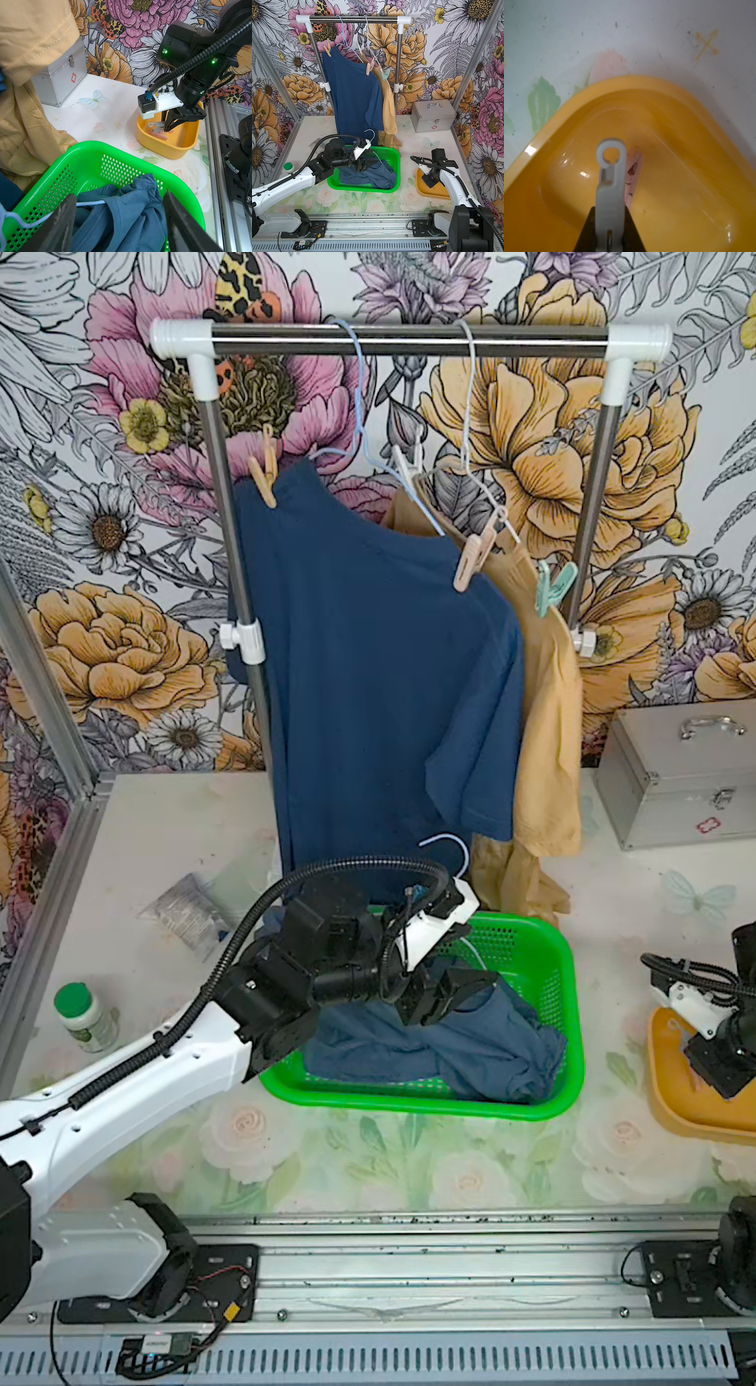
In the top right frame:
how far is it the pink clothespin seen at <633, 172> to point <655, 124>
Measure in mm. Around 48mm.
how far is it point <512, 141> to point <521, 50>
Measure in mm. Around 76mm.
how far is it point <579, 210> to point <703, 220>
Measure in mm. Around 142mm.
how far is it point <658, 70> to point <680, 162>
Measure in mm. Around 88mm.
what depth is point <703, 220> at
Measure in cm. Around 17.5cm.
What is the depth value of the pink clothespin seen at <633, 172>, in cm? Around 14.0cm.
